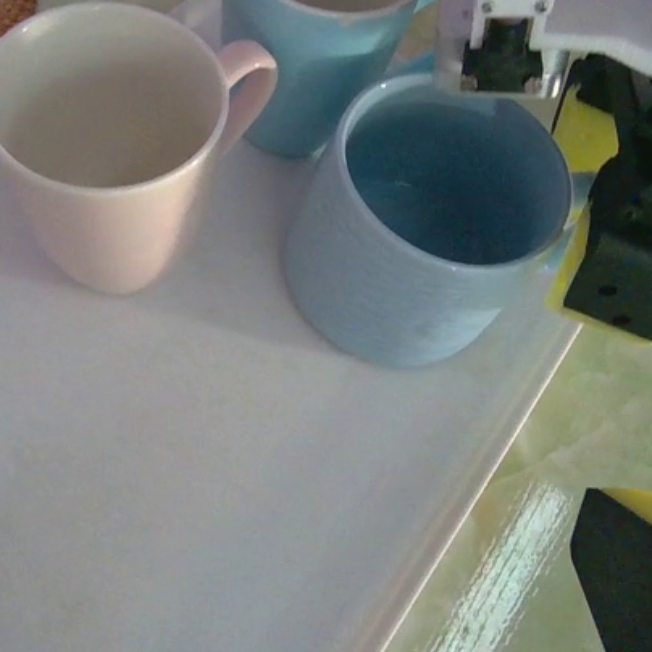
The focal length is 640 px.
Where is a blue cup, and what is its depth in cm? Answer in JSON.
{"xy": [434, 217], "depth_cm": 32.0}
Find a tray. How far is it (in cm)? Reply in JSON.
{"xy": [144, 491], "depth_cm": 24.9}
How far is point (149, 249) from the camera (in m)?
0.234
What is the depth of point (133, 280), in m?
0.262
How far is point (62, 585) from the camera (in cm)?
23.1
